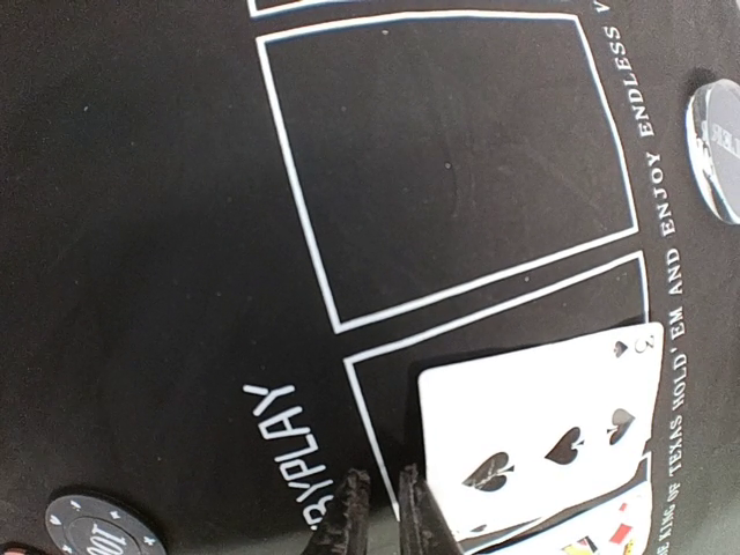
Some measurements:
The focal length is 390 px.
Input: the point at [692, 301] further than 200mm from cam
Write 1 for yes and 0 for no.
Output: 0
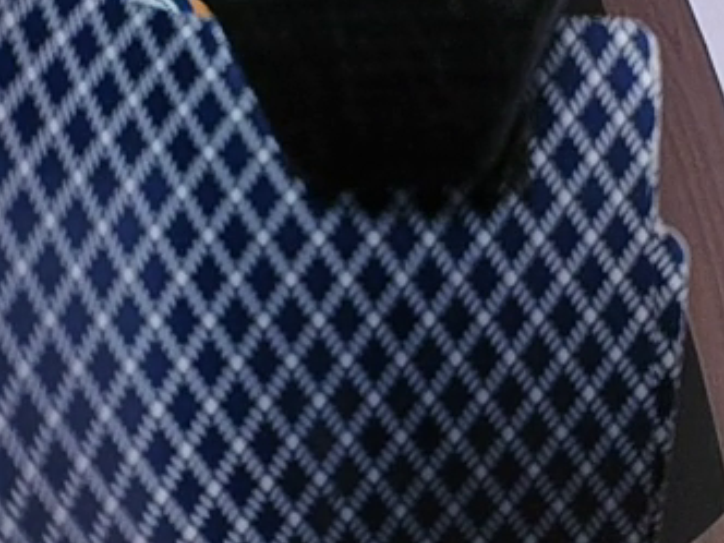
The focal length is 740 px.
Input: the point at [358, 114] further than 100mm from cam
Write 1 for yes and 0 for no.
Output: 0
